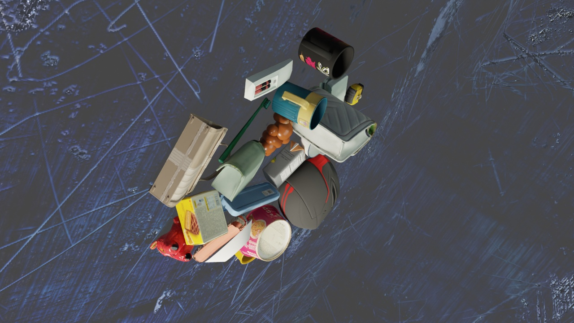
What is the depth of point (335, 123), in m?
1.010
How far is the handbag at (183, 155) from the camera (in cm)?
87.1
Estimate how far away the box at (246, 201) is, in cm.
111.3
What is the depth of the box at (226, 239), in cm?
108.8
